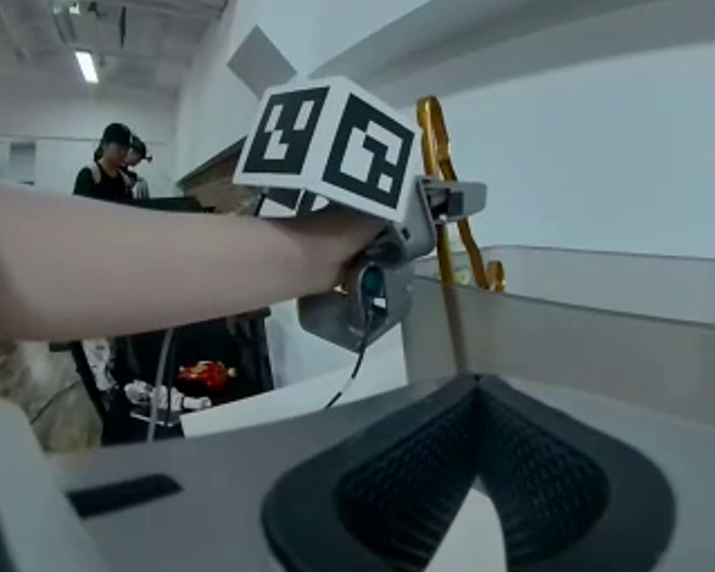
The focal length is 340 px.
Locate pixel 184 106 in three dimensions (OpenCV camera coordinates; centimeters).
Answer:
(-252.4, -228.5, 434.5)

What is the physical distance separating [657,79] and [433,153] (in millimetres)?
440

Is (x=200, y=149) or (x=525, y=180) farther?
(x=200, y=149)

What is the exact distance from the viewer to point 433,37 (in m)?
0.662

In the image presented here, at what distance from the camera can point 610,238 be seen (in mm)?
459

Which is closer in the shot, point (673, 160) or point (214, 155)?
point (673, 160)

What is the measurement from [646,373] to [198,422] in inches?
22.07

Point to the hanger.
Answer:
(469, 245)

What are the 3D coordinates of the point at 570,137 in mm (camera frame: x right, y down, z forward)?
(369, -259, 478)

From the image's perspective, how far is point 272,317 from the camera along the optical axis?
4.461 feet

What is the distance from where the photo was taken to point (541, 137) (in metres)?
0.527

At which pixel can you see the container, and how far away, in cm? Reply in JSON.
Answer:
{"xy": [653, 319], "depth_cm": 15.8}

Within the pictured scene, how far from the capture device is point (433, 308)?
311 mm

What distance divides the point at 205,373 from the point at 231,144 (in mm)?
1435

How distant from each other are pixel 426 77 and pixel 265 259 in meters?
0.762

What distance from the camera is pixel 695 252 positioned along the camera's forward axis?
0.343 m

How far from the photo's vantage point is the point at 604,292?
376 millimetres

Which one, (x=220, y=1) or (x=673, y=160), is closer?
(x=673, y=160)

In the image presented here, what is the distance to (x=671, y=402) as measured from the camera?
0.160m
